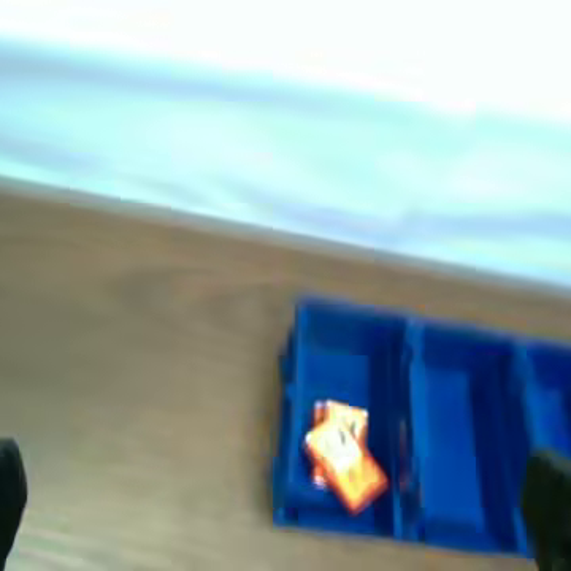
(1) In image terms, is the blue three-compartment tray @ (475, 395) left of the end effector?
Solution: No
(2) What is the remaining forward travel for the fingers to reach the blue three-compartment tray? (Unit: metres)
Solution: Approximately 0.309 meters.
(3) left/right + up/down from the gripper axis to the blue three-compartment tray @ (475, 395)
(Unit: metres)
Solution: 0.172 meters right, 0.219 meters down.
